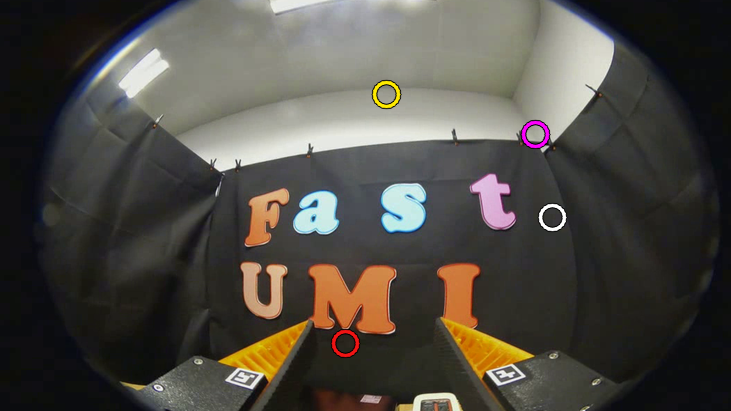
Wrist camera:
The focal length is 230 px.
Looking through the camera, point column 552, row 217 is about 28.7 inches away.
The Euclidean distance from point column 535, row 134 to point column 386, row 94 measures 66.1 inches.
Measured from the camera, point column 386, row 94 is 88.0 inches away.
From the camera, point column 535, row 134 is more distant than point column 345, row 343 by 43.9 inches.
